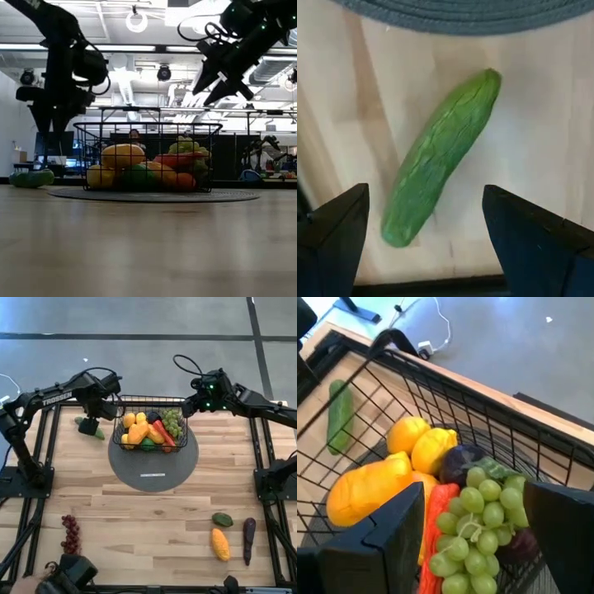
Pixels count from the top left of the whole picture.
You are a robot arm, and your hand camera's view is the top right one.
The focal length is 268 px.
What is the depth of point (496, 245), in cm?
9.5
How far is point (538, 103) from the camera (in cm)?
18.9
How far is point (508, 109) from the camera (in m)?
0.193
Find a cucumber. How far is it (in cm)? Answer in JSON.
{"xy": [440, 154], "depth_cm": 17.7}
